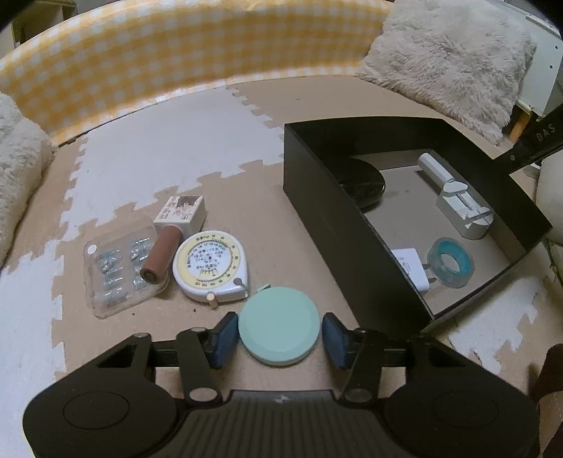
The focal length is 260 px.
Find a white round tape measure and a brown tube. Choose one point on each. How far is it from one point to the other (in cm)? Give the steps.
White round tape measure: pixel (210, 265), depth ≈ 17.1 cm
Brown tube: pixel (158, 257), depth ≈ 16.1 cm
Offset in the image plane ≈ 3.5 cm
Depth offset = 17.1 - 16.1 = 1.0 cm
Straight-line distance = sqrt(offset in the image plane^2 + depth offset^2) = sqrt(3.5^2 + 1.0^2) = 3.6 cm
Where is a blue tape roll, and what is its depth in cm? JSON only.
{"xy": [450, 262], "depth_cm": 19.2}
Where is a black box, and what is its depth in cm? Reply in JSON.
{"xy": [338, 226], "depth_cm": 15.6}
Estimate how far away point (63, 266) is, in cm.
18.6
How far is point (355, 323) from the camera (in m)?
0.168
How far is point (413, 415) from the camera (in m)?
0.048
